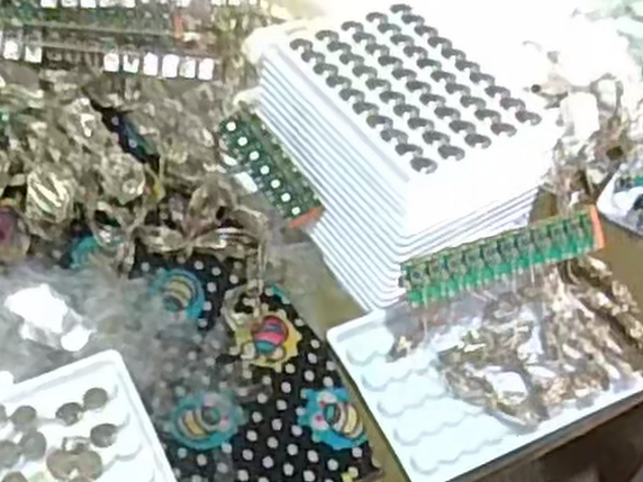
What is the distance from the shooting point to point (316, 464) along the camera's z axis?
400 mm

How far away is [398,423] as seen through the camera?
1.371 feet

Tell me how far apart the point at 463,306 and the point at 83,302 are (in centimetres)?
19.2

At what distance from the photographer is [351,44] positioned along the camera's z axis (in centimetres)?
46.5

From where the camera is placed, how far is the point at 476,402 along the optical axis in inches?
16.69

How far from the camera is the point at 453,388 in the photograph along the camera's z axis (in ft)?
1.409

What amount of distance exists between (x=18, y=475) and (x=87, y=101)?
200mm

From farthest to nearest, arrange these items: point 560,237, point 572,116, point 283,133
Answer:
point 572,116 → point 283,133 → point 560,237

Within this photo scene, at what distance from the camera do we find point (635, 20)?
610mm

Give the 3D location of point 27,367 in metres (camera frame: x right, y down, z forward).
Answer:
(-0.138, 0.060, 0.425)

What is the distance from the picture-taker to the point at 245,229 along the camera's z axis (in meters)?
0.472

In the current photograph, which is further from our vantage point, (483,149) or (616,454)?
(616,454)

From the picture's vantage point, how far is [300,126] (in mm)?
462

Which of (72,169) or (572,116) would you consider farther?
(572,116)

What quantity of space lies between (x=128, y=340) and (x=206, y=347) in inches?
1.49

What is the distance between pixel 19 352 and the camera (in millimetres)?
431

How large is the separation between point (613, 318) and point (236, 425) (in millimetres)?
198

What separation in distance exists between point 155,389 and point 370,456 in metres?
0.106

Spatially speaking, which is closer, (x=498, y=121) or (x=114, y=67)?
(x=498, y=121)

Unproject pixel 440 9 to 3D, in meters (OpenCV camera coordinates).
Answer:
(0.074, -0.144, 0.555)

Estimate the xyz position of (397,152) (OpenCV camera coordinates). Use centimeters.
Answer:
(3.5, -4.1, 41.3)

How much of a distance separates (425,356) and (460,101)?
0.415 feet

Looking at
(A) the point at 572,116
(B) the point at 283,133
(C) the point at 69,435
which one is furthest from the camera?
(A) the point at 572,116
